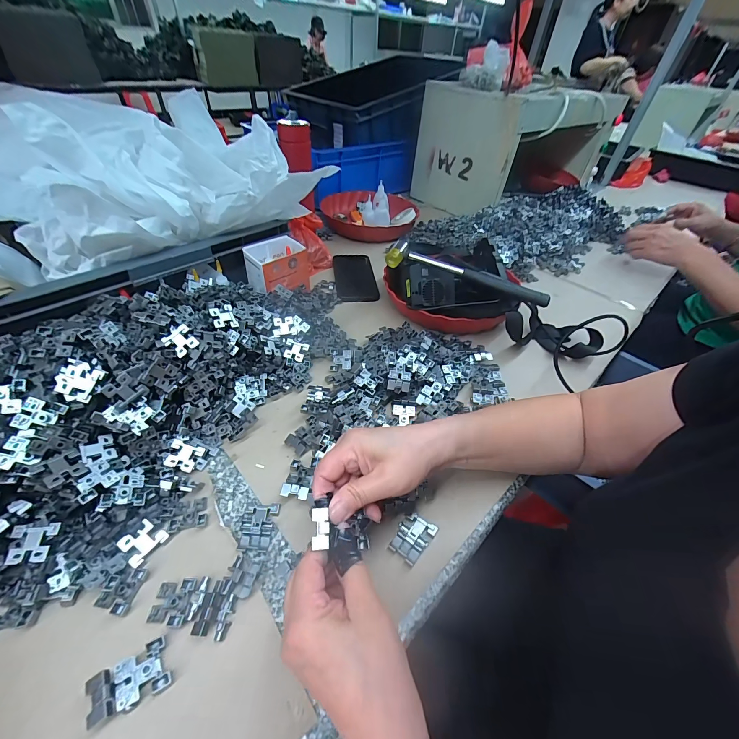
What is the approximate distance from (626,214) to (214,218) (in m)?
1.307

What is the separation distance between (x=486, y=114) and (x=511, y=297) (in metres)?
0.638

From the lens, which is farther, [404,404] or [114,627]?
[404,404]

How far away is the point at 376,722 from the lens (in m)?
0.170

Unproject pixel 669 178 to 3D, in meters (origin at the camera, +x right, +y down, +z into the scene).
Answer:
(1.427, -0.908, 1.543)

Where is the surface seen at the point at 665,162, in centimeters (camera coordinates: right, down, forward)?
(141.9, -99.1, 155.7)

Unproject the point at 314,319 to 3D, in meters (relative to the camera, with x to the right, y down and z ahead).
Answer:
(-0.090, -0.081, 0.528)

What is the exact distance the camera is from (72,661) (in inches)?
9.51

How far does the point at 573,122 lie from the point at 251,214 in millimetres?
972

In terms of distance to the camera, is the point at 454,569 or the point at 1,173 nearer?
the point at 454,569

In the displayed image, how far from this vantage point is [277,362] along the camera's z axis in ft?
1.466

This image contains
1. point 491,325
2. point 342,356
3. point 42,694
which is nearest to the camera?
point 42,694

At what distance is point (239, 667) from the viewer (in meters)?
0.245

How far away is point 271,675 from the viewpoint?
0.799 ft

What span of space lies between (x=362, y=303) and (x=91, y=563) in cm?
49.6

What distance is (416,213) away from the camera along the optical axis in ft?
2.774

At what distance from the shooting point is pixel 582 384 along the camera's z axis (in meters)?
0.514

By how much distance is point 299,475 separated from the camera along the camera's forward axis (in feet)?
1.130

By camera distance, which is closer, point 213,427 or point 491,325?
point 213,427

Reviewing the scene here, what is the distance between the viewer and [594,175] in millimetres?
1293

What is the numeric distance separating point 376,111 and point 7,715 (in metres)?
1.203

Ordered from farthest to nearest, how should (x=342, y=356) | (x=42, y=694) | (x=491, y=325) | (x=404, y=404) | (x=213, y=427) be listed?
(x=491, y=325)
(x=342, y=356)
(x=404, y=404)
(x=213, y=427)
(x=42, y=694)

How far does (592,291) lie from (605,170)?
1016 mm
